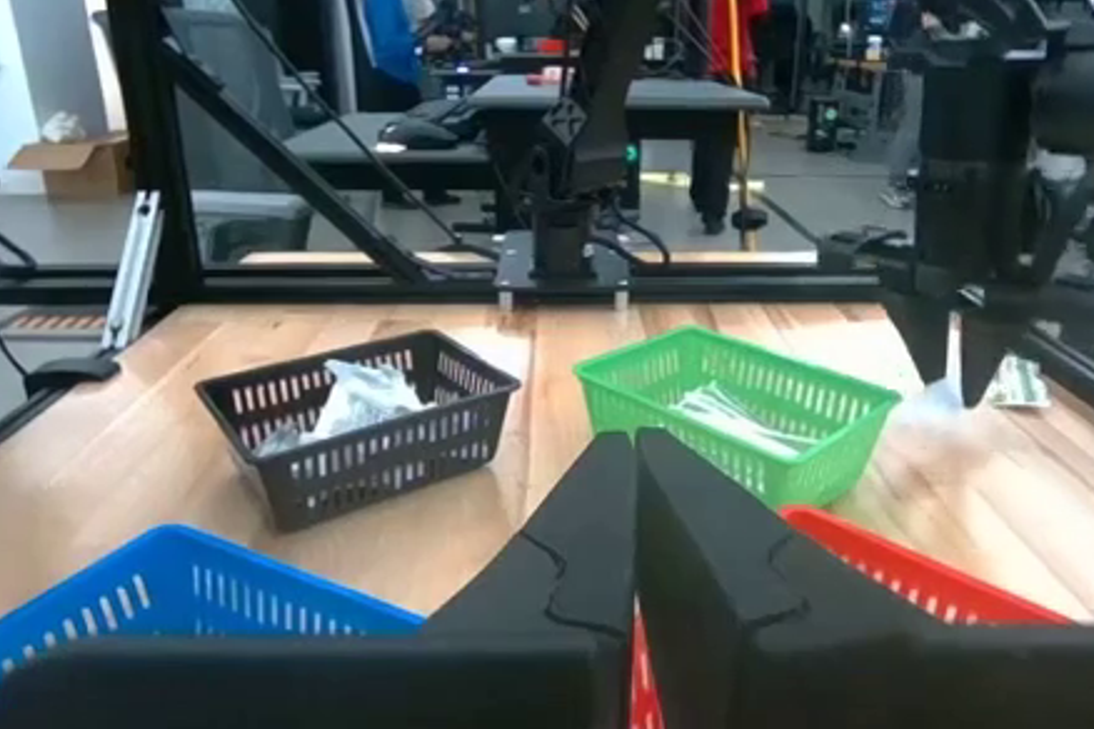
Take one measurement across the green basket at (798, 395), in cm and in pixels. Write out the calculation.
Physical size ~ 17.1 cm
Edge pixels: (579, 364), (868, 461)
Size in the image = sqrt((868 - 579)**2 + (461 - 364)**2) = 305 px
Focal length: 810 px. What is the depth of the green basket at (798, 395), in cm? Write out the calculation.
Distance = focal length * physical size / size in the image = 810 * 17.1 / 305 = 45.4 cm
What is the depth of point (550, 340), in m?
0.685
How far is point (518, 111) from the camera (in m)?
1.214
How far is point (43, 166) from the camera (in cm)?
377.7
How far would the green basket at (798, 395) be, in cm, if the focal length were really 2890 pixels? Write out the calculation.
Distance = focal length * physical size / size in the image = 2890 * 17.1 / 305 = 162.0 cm
